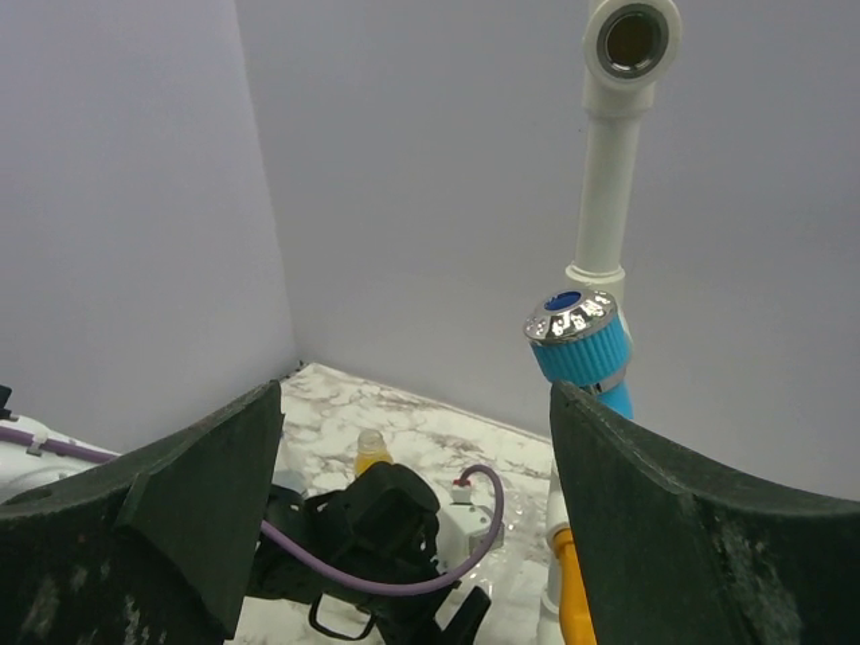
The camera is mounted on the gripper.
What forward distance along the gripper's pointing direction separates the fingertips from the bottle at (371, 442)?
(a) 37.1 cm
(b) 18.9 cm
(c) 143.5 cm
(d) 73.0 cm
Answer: (b) 18.9 cm
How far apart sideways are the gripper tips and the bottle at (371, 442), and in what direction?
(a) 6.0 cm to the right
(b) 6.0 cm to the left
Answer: (b) 6.0 cm to the left
